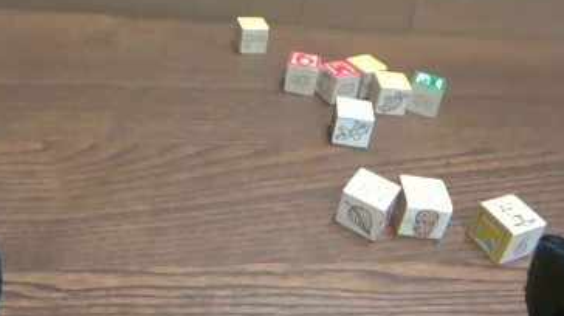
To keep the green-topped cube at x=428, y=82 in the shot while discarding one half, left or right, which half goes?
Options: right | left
left

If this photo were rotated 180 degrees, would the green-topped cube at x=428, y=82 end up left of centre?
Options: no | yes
yes

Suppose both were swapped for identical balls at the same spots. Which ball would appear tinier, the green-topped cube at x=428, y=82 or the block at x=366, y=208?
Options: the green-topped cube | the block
the green-topped cube

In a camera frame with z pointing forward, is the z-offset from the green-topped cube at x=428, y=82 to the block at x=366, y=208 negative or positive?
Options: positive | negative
negative

